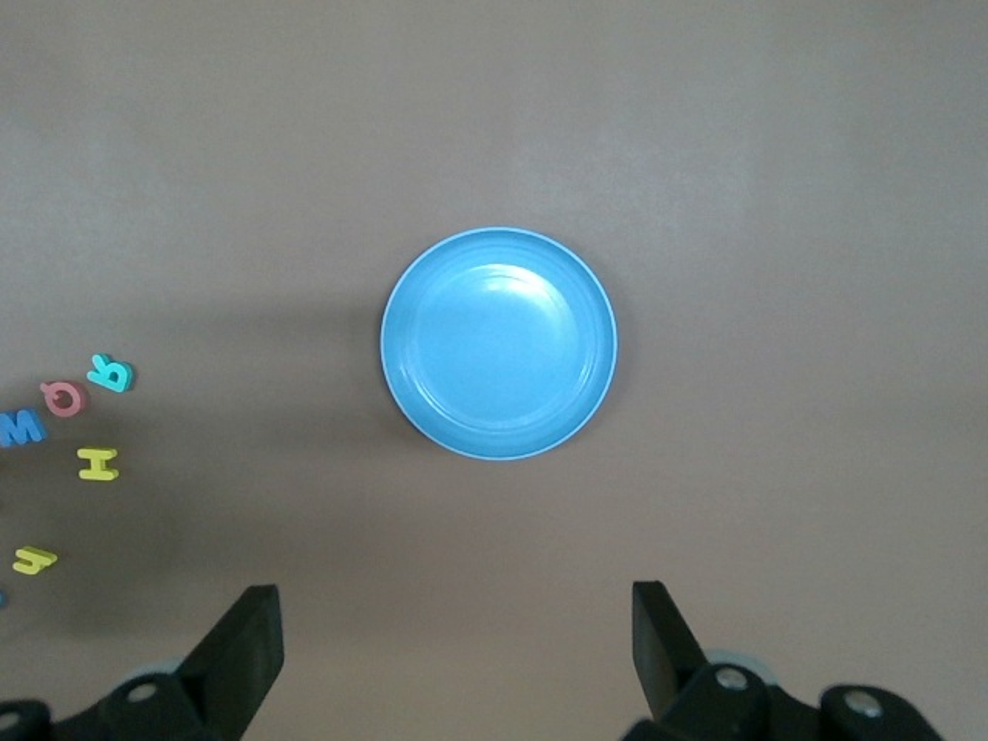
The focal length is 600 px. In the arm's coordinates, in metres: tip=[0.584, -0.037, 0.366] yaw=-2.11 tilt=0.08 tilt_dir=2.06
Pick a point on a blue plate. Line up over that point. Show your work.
Blue plate: pixel (499, 345)
Going straight down, the gripper lands at: (498, 364)
Offset right in the picture ≈ 0.001 m
Offset up in the picture ≈ 0.017 m
Picture right, in the arm's axes = (cos(yaw), sin(yaw)) = (cos(-2.11), sin(-2.11)) = (-0.513, -0.858)
Picture up, in the arm's axes = (-sin(yaw), cos(yaw)) = (0.858, -0.513)
Move = offset right × picture right + offset up × picture up = 0.001 × (-0.513, -0.858) + 0.017 × (0.858, -0.513) = (0.014, -0.010) m
Goal = tip + move = (0.584, -0.037) + (0.014, -0.010) = (0.598, -0.047) m
Distance to move = √(0.014² + (-0.010)²) = 0.017 m
Lined up before moving (within 0.02 m)? 0.017 < 0.02, so yes
